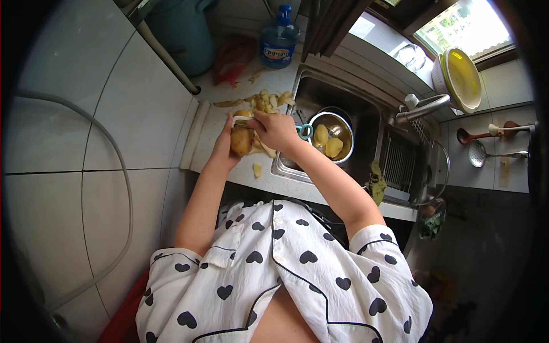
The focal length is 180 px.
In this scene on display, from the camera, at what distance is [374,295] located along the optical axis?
5.28 inches

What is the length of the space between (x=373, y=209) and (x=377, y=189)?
15.06 inches

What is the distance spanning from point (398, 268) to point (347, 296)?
83mm

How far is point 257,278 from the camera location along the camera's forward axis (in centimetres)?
18.9

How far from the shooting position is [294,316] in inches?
5.74

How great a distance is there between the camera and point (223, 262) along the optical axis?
0.217m

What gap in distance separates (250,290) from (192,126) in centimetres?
47.1

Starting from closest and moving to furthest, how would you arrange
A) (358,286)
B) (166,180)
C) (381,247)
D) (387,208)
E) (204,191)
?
(358,286) → (381,247) → (204,191) → (166,180) → (387,208)

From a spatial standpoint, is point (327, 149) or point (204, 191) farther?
point (327, 149)

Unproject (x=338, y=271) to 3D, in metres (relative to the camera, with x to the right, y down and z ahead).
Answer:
(0.091, 0.141, 0.193)

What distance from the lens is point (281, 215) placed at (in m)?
0.328

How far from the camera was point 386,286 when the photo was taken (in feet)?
0.461

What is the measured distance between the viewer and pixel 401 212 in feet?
1.935

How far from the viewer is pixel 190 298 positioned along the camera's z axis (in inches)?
6.00

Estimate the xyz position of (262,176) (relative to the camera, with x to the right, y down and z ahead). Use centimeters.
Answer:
(-2.5, 2.9, 55.5)

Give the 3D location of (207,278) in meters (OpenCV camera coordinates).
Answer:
(-0.085, 0.150, 0.190)

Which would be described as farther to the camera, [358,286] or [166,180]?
[166,180]

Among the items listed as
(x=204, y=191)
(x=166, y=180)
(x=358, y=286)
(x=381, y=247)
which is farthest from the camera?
(x=166, y=180)

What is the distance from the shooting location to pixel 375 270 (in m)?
0.174

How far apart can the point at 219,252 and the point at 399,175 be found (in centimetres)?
89.3

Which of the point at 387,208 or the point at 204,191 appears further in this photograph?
the point at 387,208

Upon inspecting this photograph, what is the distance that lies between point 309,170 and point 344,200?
90 mm

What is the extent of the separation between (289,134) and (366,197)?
0.647 feet
